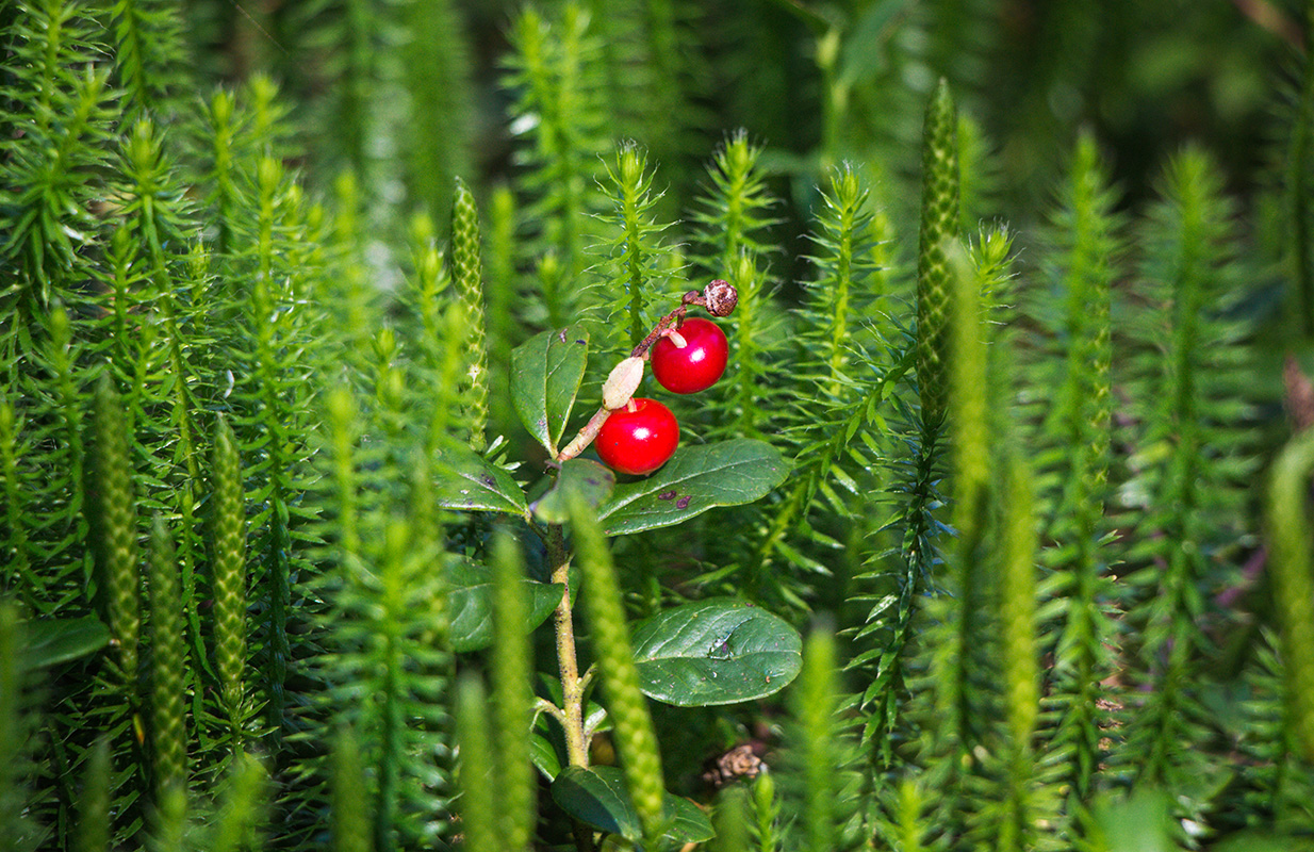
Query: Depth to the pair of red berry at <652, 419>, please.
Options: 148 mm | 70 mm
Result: 148 mm
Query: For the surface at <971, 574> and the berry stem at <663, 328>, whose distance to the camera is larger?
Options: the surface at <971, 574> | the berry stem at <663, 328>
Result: the berry stem at <663, 328>
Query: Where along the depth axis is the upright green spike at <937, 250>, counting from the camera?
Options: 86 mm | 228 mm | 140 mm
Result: 140 mm
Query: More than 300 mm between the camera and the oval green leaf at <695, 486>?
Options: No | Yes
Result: No
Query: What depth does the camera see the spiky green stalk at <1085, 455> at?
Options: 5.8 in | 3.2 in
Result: 5.8 in
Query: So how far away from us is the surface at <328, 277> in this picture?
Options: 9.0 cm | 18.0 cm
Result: 18.0 cm
